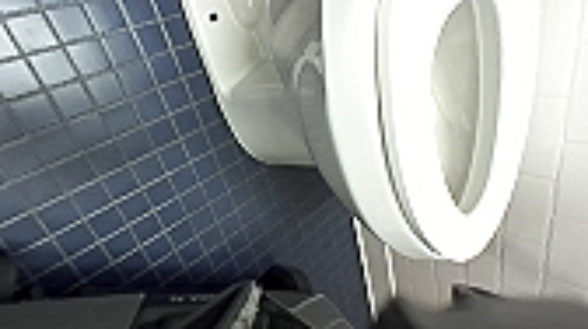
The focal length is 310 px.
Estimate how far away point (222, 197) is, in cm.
70.0
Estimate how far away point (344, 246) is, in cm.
103.3
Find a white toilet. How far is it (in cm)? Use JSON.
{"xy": [376, 89], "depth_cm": 28.9}
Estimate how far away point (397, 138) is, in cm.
29.8
